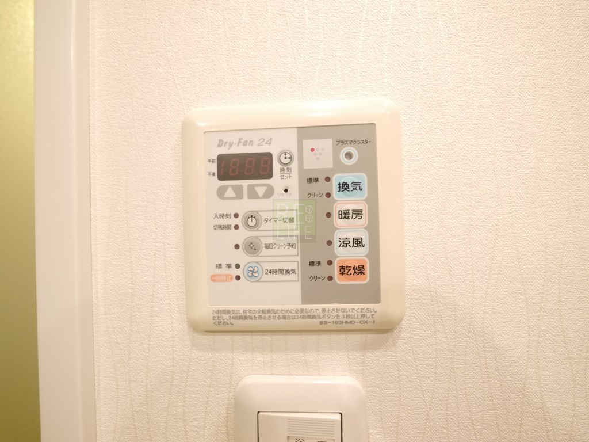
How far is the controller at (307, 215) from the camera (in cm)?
12.2
